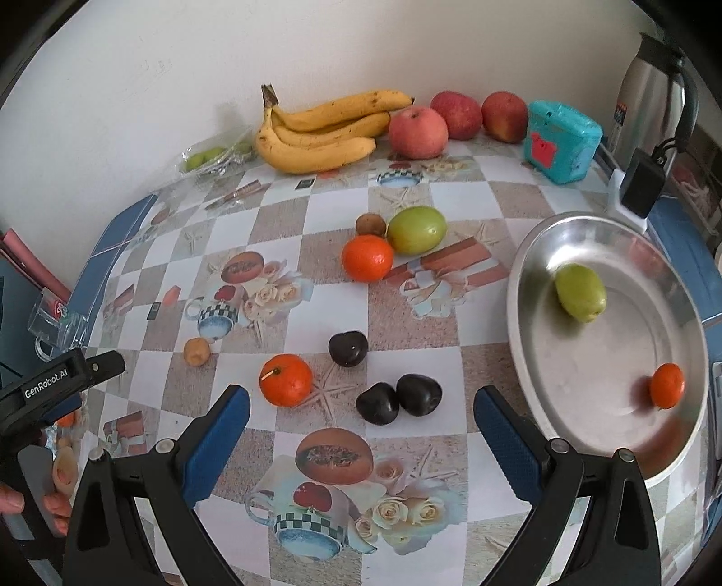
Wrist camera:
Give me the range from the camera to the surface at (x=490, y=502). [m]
Roughly 0.128 metres from the viewpoint.
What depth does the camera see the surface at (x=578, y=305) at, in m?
The camera is 0.153 metres from the surface at (x=578, y=305).
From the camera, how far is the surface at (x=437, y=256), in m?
It's about 0.223 metres away.
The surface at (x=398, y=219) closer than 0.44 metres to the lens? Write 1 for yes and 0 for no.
1
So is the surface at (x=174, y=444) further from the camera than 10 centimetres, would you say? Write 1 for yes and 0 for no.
0
